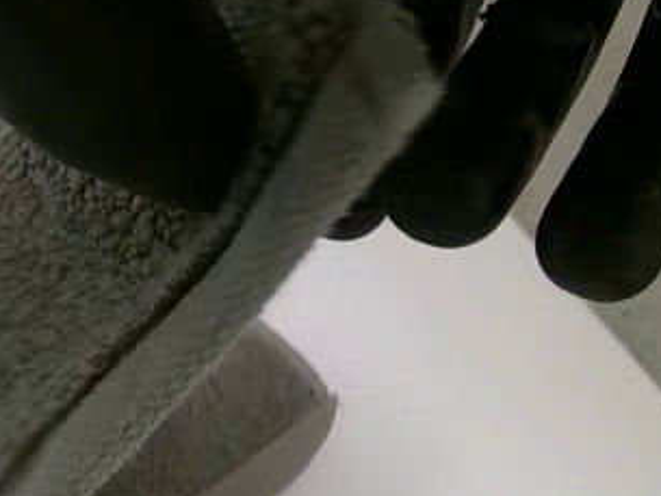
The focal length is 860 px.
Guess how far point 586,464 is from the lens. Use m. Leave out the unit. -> 0.509
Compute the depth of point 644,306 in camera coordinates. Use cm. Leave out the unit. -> 63.4
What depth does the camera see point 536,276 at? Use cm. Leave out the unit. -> 63.6
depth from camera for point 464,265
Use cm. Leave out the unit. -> 59.2
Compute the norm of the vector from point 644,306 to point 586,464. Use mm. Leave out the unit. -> 172
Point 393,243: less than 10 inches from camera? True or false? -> False
